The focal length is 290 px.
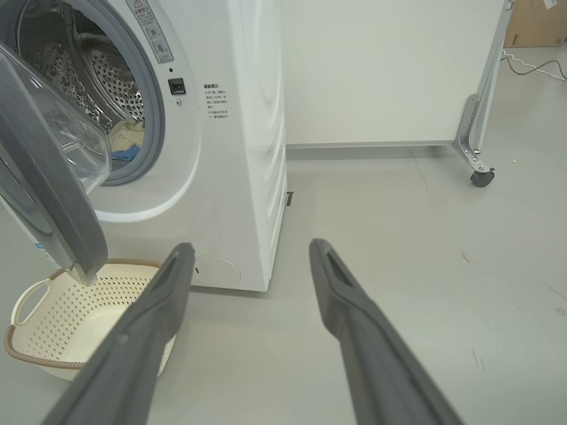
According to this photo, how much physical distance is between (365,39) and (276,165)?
50.2cm

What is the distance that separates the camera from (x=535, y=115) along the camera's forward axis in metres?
1.322

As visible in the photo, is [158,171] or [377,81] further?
[377,81]

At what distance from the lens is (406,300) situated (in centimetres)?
64.0

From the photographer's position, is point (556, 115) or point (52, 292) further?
point (556, 115)

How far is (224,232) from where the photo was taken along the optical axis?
1.733 feet

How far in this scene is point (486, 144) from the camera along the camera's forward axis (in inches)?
45.25

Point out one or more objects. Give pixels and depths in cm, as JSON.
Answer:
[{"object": "clothes", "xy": [126, 139], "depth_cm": 55.0}]

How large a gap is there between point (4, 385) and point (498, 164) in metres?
1.463

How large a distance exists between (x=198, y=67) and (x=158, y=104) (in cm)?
9.4

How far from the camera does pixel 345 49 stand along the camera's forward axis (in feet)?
2.858

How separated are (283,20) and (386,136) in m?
0.495

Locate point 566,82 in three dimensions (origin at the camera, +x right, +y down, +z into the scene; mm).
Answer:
(1507, -695, 1640)

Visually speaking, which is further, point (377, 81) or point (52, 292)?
point (377, 81)

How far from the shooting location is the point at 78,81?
0.635m

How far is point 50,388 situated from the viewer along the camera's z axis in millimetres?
507

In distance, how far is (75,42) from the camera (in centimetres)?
62.3

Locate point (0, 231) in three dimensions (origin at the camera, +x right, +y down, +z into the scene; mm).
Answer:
(-1018, 68, 931)
